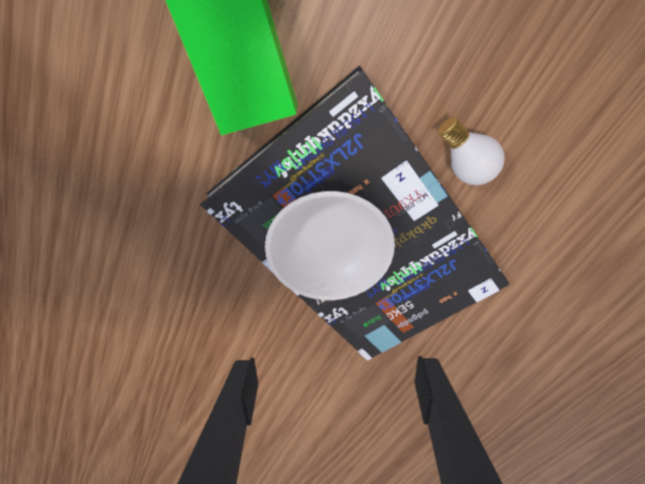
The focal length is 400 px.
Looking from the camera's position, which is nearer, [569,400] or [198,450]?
[198,450]

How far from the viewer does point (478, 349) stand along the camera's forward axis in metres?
0.370

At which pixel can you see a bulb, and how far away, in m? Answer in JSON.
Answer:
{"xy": [472, 153], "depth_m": 0.241}

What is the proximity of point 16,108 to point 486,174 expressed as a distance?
0.973ft

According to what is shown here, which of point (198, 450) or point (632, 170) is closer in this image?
point (198, 450)

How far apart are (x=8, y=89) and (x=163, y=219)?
119 mm

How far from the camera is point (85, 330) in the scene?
0.352 meters

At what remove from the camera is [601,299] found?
1.115 feet

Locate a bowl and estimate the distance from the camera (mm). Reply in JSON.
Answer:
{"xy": [330, 245], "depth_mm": 281}

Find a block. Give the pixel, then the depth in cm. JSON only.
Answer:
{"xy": [236, 61], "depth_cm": 21.4}

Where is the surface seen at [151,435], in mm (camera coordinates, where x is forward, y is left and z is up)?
(436, 187, -212)

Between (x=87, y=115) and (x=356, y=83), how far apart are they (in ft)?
0.562

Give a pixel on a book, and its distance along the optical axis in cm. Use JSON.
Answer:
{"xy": [386, 177], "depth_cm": 25.9}

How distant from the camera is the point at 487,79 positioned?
0.244m

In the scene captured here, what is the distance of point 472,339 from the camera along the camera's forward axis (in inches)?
14.30

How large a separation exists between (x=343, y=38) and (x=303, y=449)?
0.420 metres

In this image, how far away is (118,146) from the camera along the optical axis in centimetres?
26.4

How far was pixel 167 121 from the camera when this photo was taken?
256mm

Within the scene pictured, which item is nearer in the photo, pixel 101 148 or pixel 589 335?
pixel 101 148

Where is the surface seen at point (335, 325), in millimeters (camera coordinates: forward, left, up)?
(327, -10, -68)

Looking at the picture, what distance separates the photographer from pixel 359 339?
0.336 metres
